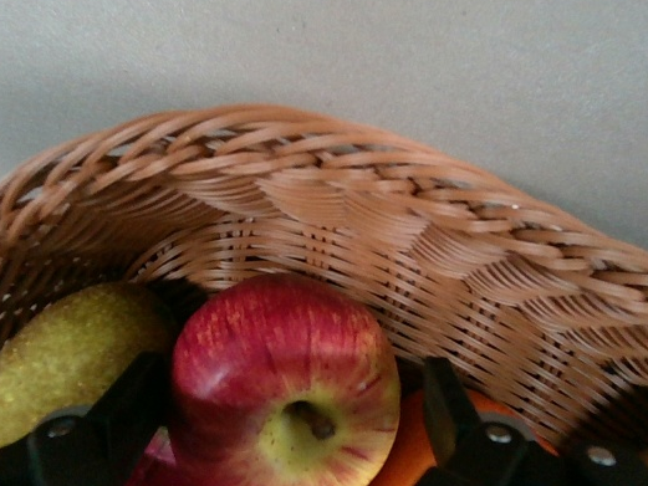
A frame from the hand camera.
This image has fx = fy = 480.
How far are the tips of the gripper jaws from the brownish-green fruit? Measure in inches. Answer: 2.9 in.
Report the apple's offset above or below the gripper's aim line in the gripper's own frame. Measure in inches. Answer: Up 0.7 in.
